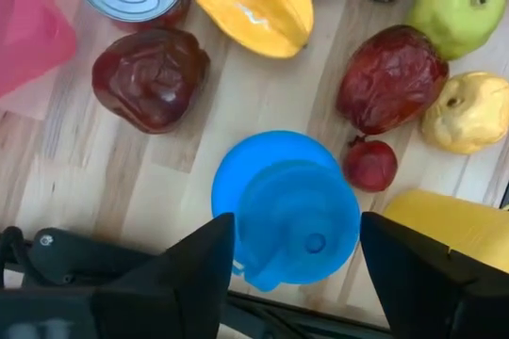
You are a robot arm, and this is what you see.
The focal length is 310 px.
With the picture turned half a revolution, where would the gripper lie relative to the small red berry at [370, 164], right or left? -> right
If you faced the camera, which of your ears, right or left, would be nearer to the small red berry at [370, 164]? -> left
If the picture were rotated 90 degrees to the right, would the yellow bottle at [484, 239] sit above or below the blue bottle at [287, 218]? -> below
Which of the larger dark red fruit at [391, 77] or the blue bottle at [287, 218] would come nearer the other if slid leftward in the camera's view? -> the larger dark red fruit
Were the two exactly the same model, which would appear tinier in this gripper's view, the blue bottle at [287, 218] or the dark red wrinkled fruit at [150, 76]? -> the dark red wrinkled fruit
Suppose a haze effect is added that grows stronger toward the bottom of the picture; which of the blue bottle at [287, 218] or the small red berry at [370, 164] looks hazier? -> the blue bottle
